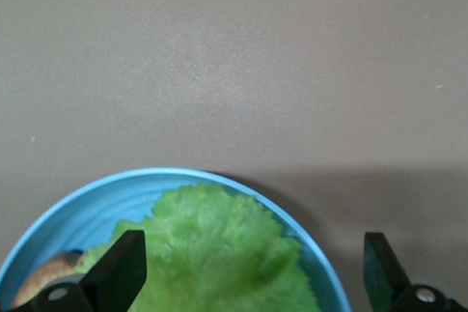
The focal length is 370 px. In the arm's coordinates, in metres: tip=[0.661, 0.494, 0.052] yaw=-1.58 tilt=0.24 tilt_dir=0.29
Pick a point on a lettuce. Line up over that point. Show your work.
Lettuce: pixel (228, 268)
Spot straight below the gripper: (266, 226)
Gap right in the image: about -0.019 m
Gap up in the image: about -0.018 m
Image right, in the arm's axes = (cos(yaw), sin(yaw)) = (cos(-1.58), sin(-1.58)) = (-0.009, -1.000)
Image up, in the arm's axes = (-sin(yaw), cos(yaw)) = (1.000, -0.009)
Move = gap right * image right + gap up * image up = -0.019 * (-0.009, -1.000) + (-0.018) * (1.000, -0.009) = (-0.018, 0.019) m
Goal = tip + move = (0.661, 0.494) + (-0.018, 0.019) = (0.643, 0.513) m
Distance to move = sqrt((-0.018)^2 + 0.019^2) = 0.026 m
Already lined up (within 0.02 m)? 0.026 >= 0.02, so no
